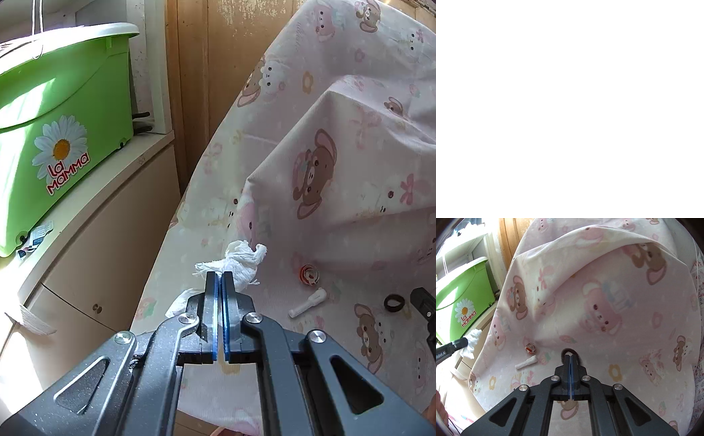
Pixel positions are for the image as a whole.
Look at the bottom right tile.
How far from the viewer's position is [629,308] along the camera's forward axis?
0.11 m

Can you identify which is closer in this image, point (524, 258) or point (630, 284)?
point (630, 284)

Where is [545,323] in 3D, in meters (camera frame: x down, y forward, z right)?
(-0.014, 0.195, -0.047)

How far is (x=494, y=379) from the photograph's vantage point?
0.17 metres

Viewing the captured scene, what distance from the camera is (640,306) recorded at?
0.10 meters

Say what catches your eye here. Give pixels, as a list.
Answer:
- dark hair tie (570,351)

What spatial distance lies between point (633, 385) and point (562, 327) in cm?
16.5

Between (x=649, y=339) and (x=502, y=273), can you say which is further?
(x=502, y=273)

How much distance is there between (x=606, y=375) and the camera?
6.50 inches

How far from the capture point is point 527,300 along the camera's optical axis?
0.648 feet

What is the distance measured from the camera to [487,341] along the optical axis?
7.08 inches

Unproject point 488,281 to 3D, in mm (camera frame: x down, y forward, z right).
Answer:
(-258, 359, -422)

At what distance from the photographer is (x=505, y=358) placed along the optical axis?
209 millimetres

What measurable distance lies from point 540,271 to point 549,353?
15.9cm

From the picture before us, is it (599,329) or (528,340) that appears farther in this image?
(528,340)

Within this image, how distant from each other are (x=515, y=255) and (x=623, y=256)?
300 mm

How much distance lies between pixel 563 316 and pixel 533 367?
123 millimetres

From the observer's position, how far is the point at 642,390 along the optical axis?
12.6 centimetres
